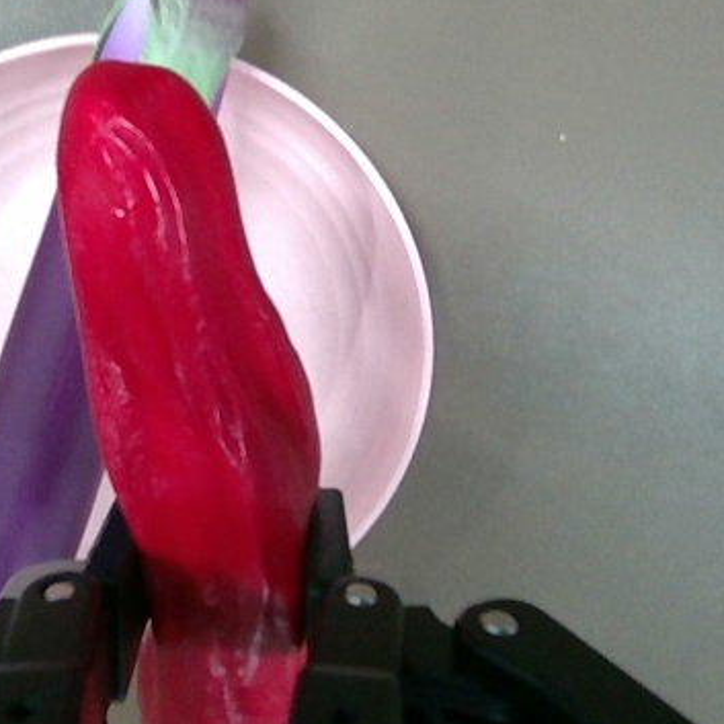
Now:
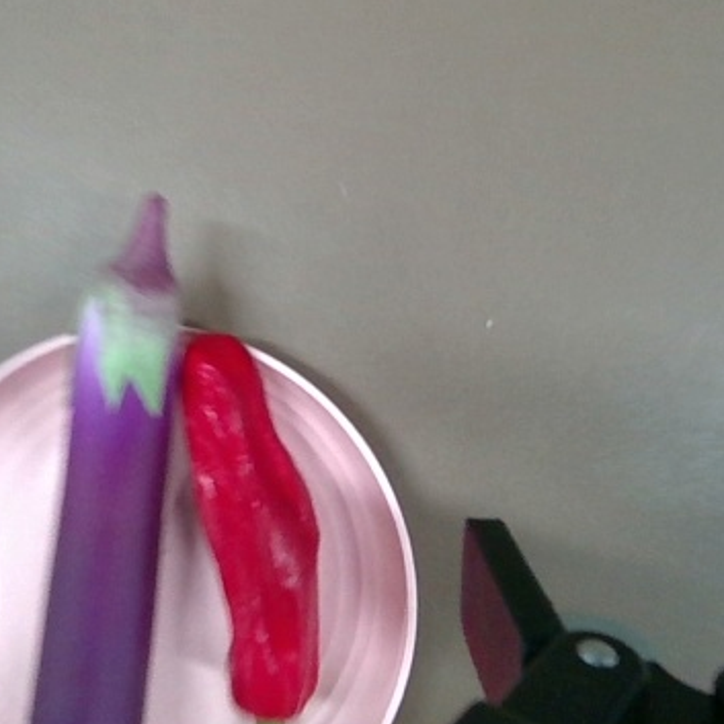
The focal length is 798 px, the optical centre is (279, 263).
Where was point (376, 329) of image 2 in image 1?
[437, 114]
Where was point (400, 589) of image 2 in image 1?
[408, 399]
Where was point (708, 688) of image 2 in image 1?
on the gripper
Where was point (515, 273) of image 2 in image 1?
[606, 87]
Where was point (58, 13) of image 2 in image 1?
out of view
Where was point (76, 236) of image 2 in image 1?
out of view
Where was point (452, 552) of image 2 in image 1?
[457, 372]
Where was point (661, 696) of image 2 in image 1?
on the gripper
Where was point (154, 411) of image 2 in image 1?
hidden
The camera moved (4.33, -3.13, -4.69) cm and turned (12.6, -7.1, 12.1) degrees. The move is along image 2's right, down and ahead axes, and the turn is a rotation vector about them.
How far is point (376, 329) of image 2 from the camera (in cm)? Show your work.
Same point in image 1: (437, 114)
Lens distortion: small
Corrected for the turn = (437, 114) rotated by (-12.6, 7.1, -12.1) degrees = (521, 248)
Shift in x = 521 − 376 = 145 px
Pixels from centre = 521 − 279 = 242 px
Depth = (focal length × move right − pixels from centre × move ahead) / shift = (798 × 4.33 − 242 × (-4.69)) / 145 = (3455.34 − (-1134.98)) / 145 = 4590.32 / 145 = 31.7 cm
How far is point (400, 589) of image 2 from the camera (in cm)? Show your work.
Same point in image 1: (408, 399)
Lens distortion: small
Corrected for the turn = (408, 399) rotated by (-12.6, 7.1, -12.1) degrees = (571, 551)
Shift in x = 571 − 400 = 171 px
Pixels from centre = 571 − 279 = 292 px
Depth = (focal length × move right − pixels from centre × move ahead) / shift = (798 × 4.33 − 292 × (-4.69)) / 171 = (3455.34 − (-1369.48)) / 171 = 4824.82 / 171 = 28.2 cm
